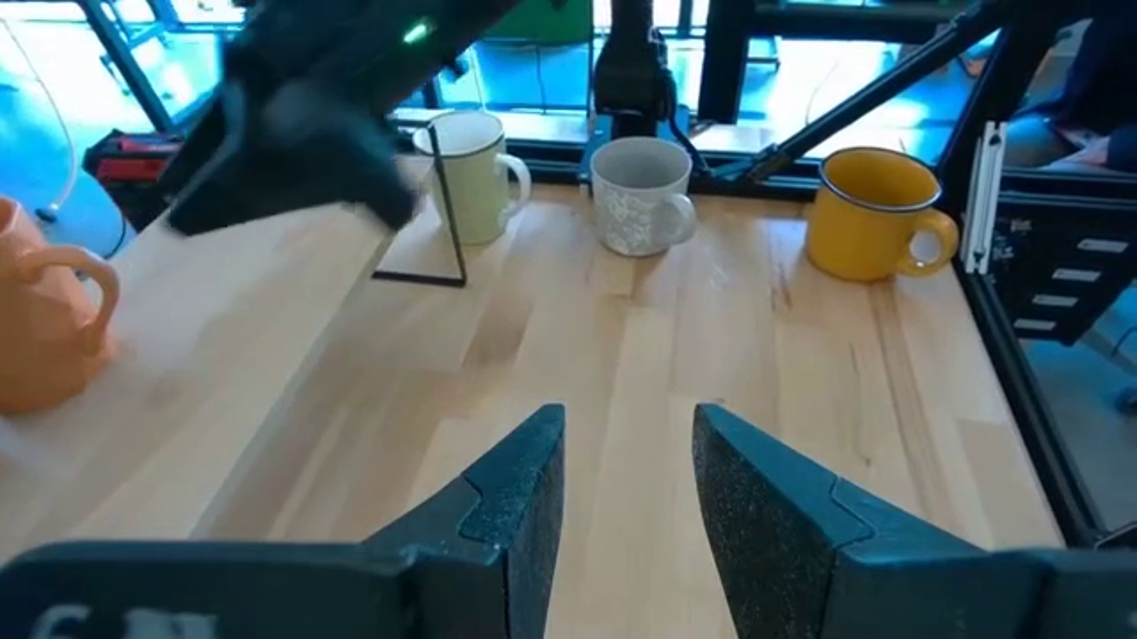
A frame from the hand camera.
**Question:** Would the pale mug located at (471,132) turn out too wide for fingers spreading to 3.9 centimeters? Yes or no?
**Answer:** yes

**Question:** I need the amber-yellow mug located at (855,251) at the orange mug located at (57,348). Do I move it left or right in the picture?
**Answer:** left

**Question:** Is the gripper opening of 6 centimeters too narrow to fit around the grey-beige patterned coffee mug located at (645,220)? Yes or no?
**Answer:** yes

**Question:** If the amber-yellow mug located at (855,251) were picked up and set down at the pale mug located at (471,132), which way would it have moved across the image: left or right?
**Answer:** left

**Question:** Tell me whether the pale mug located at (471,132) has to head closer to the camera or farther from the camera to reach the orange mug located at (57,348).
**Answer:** closer

